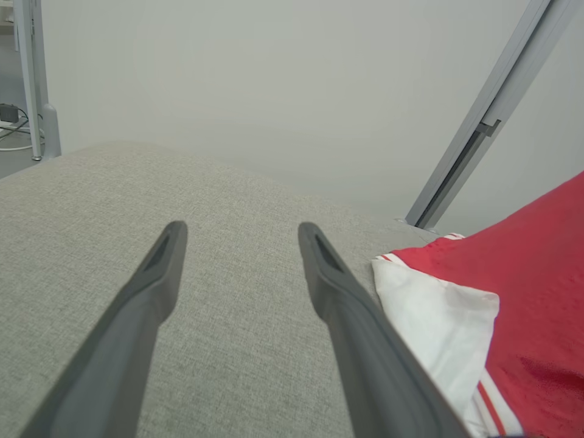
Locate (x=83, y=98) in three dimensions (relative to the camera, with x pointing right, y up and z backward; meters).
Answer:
(-0.572, 0.334, -0.741)

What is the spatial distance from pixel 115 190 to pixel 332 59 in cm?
50.4

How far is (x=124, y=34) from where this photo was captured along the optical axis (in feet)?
2.089

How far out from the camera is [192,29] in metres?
0.612

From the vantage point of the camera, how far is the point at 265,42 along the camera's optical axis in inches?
23.90

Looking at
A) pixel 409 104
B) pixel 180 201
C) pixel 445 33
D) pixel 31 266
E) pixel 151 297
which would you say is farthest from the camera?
pixel 409 104

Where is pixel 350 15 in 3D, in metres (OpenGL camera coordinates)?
(0.111, 0.385, -0.565)

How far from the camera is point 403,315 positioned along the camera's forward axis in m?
0.253

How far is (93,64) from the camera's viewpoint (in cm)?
68.7

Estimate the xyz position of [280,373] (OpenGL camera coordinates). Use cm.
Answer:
(-0.7, -9.6, -18.8)

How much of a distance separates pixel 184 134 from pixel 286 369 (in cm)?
69.0

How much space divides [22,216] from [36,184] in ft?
0.220

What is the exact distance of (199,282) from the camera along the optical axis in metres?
0.227

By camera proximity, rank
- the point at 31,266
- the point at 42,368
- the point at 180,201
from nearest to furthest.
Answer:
the point at 42,368, the point at 31,266, the point at 180,201

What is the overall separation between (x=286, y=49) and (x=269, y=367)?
0.611m

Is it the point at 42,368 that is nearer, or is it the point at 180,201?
the point at 42,368

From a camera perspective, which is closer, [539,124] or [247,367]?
[247,367]

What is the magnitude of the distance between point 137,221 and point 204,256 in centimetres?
7.8

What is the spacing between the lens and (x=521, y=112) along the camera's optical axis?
615 millimetres

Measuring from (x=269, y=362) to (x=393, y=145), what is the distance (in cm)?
59.3

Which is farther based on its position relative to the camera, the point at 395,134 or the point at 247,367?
the point at 395,134

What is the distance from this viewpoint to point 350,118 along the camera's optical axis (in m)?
0.660

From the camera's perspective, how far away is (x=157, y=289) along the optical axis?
0.072 meters
